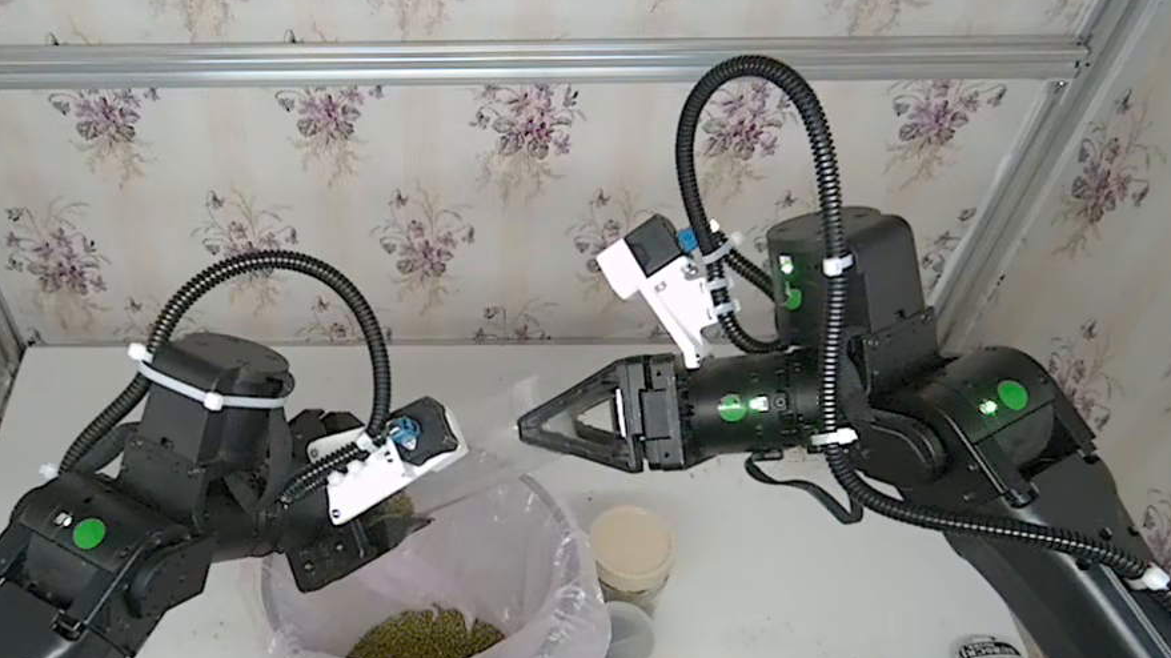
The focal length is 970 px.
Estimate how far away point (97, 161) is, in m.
1.07
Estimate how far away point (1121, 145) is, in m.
0.97
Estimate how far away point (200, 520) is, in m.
0.49
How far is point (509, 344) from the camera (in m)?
1.27
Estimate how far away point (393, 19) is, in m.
0.97
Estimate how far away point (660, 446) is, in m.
0.54
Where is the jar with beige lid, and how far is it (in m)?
(634, 561), 0.856 m
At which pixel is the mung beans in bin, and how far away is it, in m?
(418, 642), 0.933 m
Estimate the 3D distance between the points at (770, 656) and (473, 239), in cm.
57.7
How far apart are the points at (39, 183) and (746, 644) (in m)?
0.91
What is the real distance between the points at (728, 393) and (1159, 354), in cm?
62.2
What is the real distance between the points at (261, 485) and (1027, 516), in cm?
36.9
